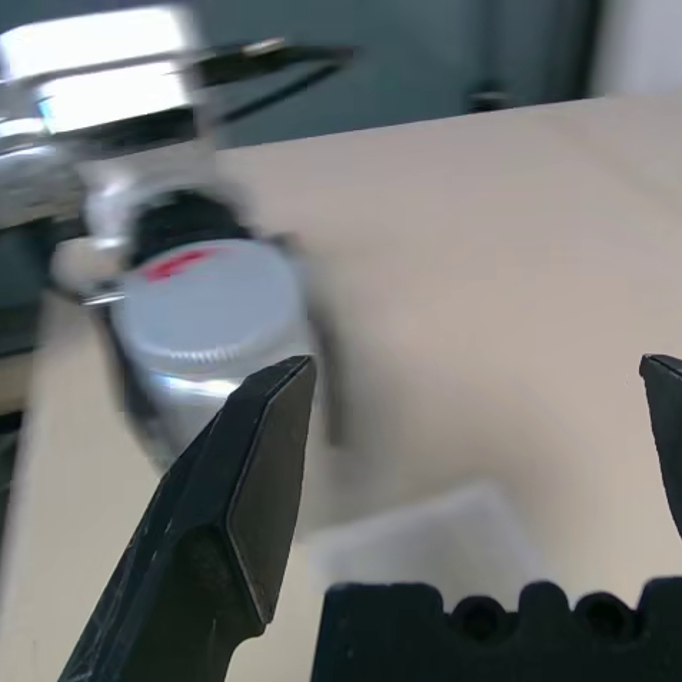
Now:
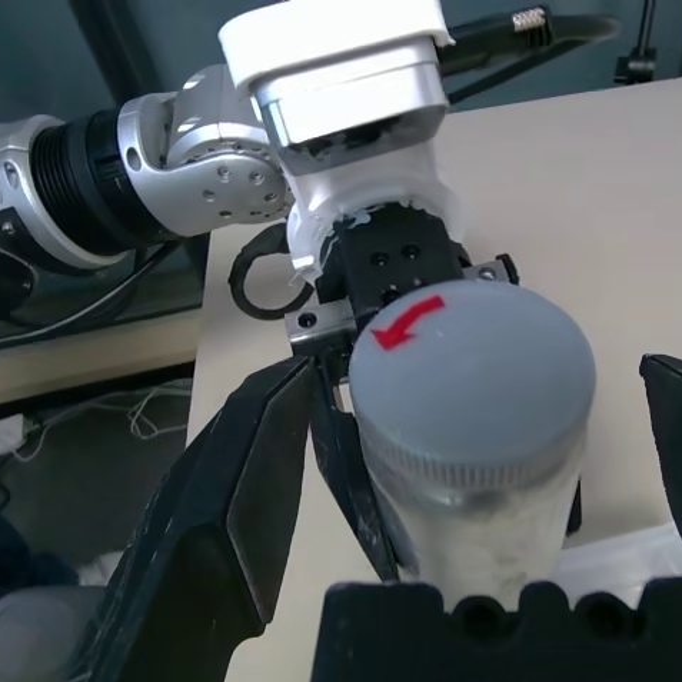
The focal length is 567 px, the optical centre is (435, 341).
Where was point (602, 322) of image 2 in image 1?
[440, 318]
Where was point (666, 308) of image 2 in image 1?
[497, 303]
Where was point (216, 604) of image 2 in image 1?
on the gripper
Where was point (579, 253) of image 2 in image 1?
[423, 261]
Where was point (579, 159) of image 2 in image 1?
[427, 180]
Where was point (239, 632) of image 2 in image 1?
on the gripper
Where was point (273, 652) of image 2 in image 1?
hidden
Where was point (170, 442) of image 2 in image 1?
hidden
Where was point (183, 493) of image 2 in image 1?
on the gripper
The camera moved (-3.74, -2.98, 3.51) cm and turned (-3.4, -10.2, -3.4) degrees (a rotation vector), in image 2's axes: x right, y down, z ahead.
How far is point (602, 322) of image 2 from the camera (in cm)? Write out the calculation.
In image 1: (440, 318)
Lens distortion: small
Without the rotation = (440, 318) rotated by (3.4, 10.2, 3.4) degrees = (545, 287)
Parallax in x = 545 − 602 = -57 px
Pixels from centre = 545 − 435 = 110 px
Depth = (focal length × move right − pixels from centre × move ahead) / parallax = (567 × (-3.74) − 110 × 3.51) / (-57) = (-2120.58 − 386.1) / (-57) = -2506.68 / (-57) = 44.0 cm
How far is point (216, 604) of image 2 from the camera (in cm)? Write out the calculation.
In image 1: it moves with the camera, so can't triangulate
Estimated depth ≈ 8.3 cm
